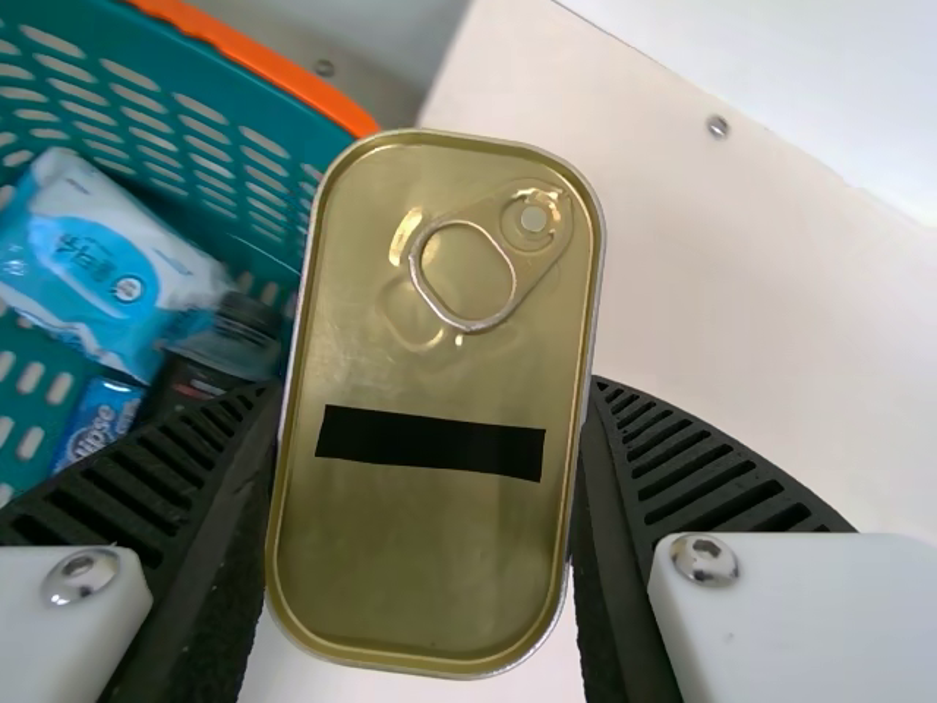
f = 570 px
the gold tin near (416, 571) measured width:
2.3 inches
